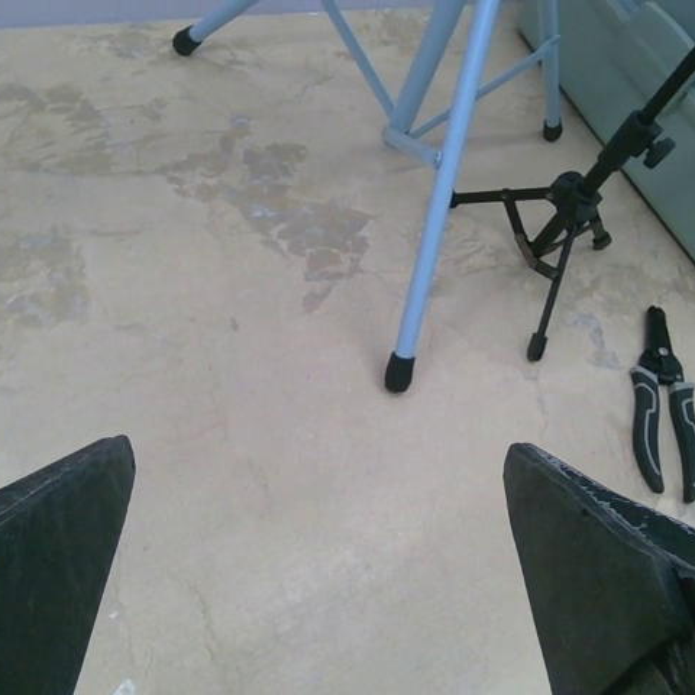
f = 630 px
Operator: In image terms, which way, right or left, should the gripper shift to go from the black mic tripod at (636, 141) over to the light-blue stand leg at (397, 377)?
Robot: left
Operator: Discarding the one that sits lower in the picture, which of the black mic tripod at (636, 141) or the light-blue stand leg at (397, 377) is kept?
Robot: the black mic tripod
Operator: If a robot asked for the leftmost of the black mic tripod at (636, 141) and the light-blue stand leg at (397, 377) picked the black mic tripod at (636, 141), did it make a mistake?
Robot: yes
